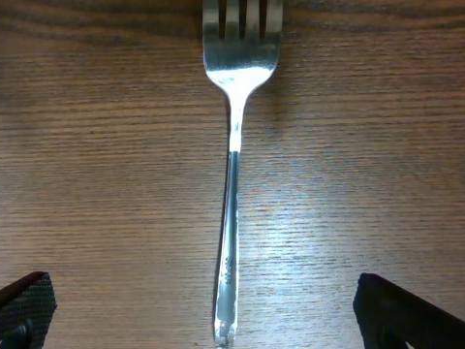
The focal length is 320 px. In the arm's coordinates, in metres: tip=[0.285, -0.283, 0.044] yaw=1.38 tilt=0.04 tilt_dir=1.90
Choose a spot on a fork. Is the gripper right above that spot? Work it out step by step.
Fork: at (240, 58)
Spot straight below the gripper: (197, 203)
Offset right in the image ≈ 0.014 m
Offset up in the image ≈ 0.064 m
Image right, in the arm's axes = (cos(yaw), sin(yaw)) = (cos(1.38), sin(1.38)) = (0.190, 0.982)
Image up, in the arm's axes = (-sin(yaw), cos(yaw)) = (-0.982, 0.190)
Move = offset right × image right + offset up × image up = 0.014 × (0.190, 0.982) + 0.064 × (-0.982, 0.190) = (-0.060, 0.026) m
New position = tip + move = (0.285, -0.283) + (-0.060, 0.026) = (0.225, -0.257) m
Length of the move = √((-0.060)² + 0.026²) = 0.065 m
Lined up (within 0.02 m)? 0.065 ≥ 0.02, so no
